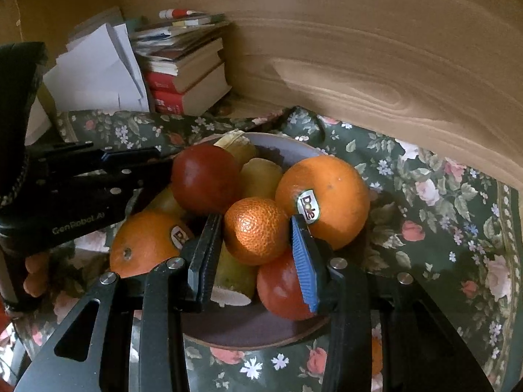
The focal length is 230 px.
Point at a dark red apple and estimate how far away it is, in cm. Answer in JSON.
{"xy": [206, 178], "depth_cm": 13.0}
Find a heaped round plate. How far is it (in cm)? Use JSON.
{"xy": [246, 333], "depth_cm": 11.3}
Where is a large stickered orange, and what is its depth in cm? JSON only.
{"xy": [328, 198], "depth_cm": 12.7}
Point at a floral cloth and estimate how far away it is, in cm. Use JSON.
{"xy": [425, 202], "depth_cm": 19.0}
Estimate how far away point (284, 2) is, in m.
0.214
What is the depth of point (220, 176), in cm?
13.4
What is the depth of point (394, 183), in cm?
20.4
